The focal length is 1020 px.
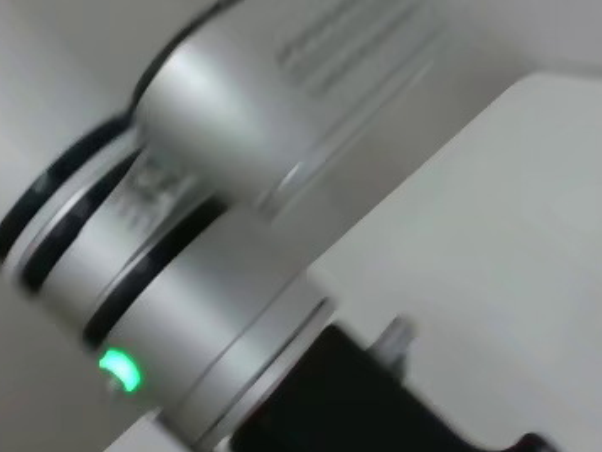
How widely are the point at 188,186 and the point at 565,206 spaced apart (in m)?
0.41

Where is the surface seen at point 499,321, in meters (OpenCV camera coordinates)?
(0.123, 0.059, 0.626)

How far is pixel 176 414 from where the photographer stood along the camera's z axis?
326 millimetres

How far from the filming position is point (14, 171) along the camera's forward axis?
1.097 feet

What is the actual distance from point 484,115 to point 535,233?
22.2 cm

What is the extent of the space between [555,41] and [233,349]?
0.57 meters

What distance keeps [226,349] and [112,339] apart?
0.04m

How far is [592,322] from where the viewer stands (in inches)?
22.40

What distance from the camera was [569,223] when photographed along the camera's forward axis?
66.3cm

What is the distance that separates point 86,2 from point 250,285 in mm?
776

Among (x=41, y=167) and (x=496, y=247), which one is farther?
(x=496, y=247)

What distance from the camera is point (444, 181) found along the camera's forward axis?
825 millimetres

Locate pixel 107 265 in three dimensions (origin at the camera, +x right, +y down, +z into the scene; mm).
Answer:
(-60, 12, 326)

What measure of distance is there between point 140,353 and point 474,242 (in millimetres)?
430

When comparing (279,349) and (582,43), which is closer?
(279,349)

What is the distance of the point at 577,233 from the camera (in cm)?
64.8

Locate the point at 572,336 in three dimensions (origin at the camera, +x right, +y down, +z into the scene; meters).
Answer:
(0.154, 0.063, 0.571)

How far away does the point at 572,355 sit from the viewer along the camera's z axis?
1.830 ft

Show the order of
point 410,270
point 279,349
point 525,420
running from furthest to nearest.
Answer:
point 410,270
point 525,420
point 279,349

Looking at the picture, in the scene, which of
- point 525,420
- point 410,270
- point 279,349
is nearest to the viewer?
point 279,349

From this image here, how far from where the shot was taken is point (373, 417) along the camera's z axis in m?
0.32

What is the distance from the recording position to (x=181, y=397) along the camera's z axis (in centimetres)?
32.2

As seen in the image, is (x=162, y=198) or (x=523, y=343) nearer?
(x=162, y=198)
